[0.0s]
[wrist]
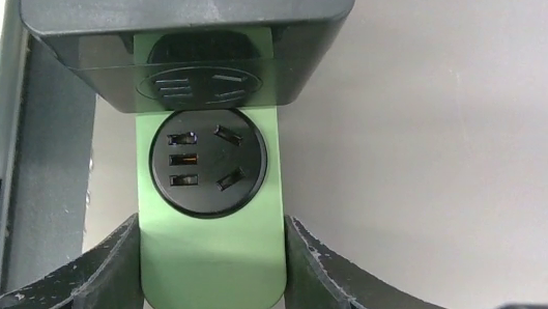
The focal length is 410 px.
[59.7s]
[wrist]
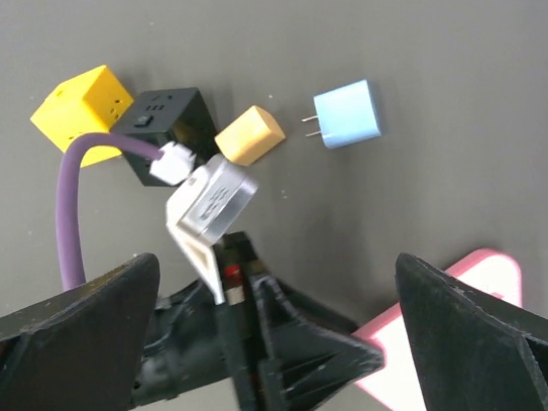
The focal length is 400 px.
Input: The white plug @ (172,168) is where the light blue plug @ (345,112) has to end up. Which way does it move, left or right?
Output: left
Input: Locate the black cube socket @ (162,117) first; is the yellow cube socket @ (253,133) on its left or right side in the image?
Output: right
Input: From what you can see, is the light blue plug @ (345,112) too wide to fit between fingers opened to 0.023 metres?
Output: yes
